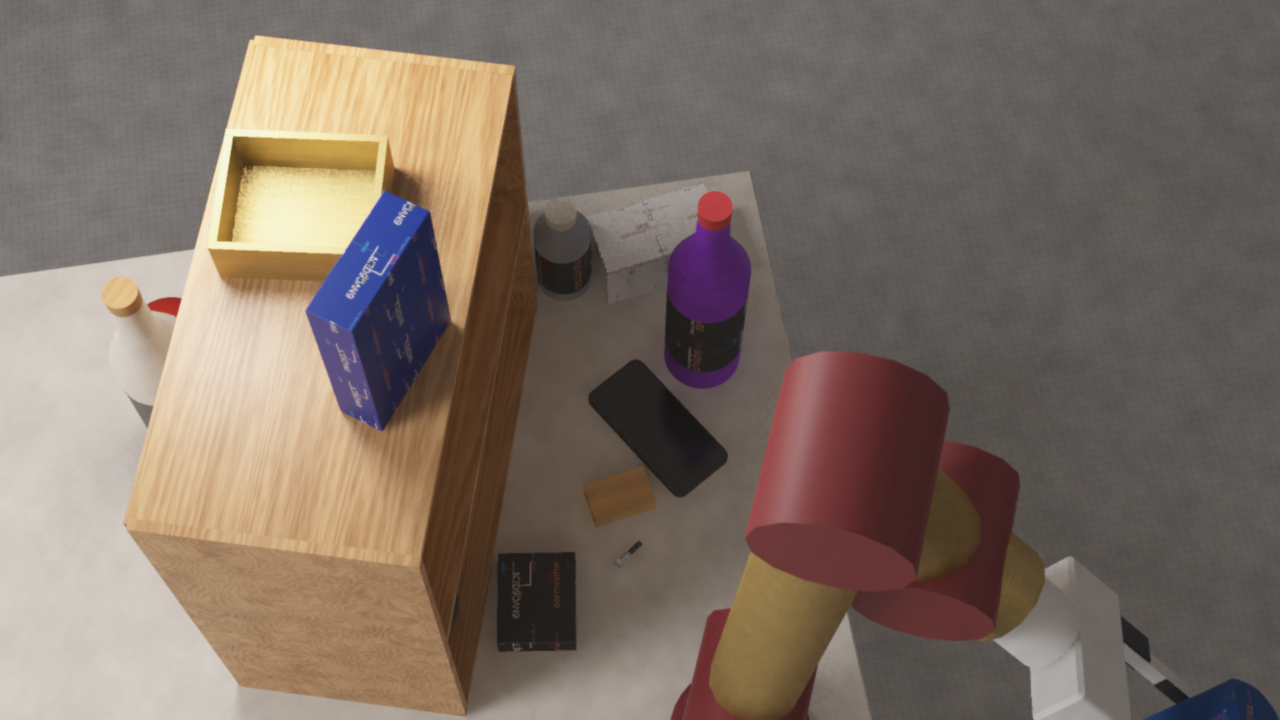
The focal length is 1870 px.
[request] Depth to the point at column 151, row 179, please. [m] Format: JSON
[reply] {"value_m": 2.89}
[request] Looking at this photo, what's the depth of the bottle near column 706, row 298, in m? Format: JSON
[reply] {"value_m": 1.68}
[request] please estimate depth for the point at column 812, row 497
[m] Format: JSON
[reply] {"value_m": 1.02}
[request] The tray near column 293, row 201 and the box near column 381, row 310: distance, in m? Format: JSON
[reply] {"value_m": 0.23}
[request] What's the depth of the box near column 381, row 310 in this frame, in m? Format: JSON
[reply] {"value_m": 1.24}
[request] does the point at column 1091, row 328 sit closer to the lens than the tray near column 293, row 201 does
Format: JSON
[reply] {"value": false}
